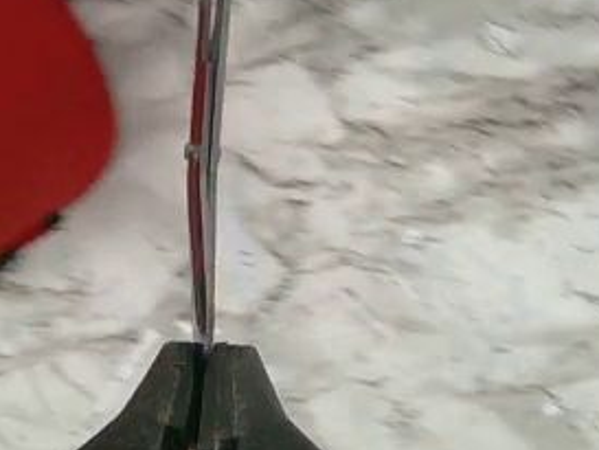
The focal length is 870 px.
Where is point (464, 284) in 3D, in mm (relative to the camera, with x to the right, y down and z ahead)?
(51, 19, 275)

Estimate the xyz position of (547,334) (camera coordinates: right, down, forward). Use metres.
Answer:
(0.077, 0.034, 0.273)

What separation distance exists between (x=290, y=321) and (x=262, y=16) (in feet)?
0.356

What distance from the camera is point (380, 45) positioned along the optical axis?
24.9cm

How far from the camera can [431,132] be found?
0.256m

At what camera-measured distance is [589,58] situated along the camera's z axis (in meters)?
0.231

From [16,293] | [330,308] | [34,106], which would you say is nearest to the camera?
[34,106]

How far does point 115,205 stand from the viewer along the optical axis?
1.024 feet

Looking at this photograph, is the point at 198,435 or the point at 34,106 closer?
the point at 198,435

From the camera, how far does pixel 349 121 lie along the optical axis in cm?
26.4

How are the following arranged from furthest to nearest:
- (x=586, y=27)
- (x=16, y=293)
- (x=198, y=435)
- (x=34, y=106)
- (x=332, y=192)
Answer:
(x=16, y=293)
(x=332, y=192)
(x=34, y=106)
(x=586, y=27)
(x=198, y=435)

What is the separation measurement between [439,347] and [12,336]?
0.621 ft

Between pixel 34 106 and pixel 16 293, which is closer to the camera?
pixel 34 106

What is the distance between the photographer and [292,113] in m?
0.269

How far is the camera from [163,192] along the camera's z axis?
0.301 m

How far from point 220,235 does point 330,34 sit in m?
0.084

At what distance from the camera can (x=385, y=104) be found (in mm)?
257

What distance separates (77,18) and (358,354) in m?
0.148

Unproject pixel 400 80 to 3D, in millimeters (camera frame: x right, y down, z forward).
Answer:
(29, -41, 252)

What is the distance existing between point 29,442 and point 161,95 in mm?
203

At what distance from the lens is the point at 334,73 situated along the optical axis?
258mm

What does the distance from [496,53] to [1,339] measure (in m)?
0.247

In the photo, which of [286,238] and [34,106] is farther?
[286,238]
